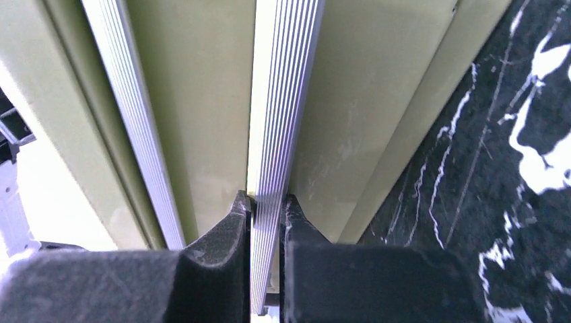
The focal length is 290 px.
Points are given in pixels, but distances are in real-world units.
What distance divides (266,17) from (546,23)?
3.11 inches

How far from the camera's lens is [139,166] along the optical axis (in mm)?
138

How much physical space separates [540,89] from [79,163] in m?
0.170

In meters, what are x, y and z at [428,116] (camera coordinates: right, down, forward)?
(0.061, -0.020, 0.124)

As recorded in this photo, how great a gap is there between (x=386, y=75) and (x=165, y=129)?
9.1 centimetres

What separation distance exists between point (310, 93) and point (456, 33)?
5.5 cm

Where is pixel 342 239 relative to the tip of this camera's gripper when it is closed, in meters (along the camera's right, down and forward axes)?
(0.044, 0.031, 0.038)

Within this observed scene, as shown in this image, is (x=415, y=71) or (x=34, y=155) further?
(x=34, y=155)

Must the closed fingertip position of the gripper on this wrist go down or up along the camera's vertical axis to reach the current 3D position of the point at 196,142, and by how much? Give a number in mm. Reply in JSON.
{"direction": "up", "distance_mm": 27}

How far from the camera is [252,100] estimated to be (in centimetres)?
10.9

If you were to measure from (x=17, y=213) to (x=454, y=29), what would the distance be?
20.80 inches

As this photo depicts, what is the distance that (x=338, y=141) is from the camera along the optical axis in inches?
4.88

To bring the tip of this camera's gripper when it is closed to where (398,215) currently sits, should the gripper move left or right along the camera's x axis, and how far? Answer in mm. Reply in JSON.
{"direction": "right", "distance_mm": 68}

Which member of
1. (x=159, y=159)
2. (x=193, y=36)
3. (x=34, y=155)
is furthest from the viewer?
(x=34, y=155)

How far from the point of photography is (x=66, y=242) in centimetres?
45.3

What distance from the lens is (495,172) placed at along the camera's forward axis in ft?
0.310

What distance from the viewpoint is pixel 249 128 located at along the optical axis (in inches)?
4.75

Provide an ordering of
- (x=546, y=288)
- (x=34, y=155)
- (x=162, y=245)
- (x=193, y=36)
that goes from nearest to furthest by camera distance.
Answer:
(x=546, y=288) → (x=193, y=36) → (x=162, y=245) → (x=34, y=155)

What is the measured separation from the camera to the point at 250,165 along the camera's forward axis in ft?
0.421

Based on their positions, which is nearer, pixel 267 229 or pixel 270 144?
pixel 270 144

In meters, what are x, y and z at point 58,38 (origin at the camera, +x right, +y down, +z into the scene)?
(-0.074, -0.041, 0.094)

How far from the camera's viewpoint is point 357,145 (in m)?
0.127

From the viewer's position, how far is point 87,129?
117 millimetres

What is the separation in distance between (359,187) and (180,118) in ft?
0.301

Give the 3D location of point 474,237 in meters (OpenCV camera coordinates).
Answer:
(0.066, 0.026, 0.102)

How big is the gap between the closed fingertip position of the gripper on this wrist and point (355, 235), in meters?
0.069

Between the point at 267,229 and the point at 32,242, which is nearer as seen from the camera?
the point at 267,229
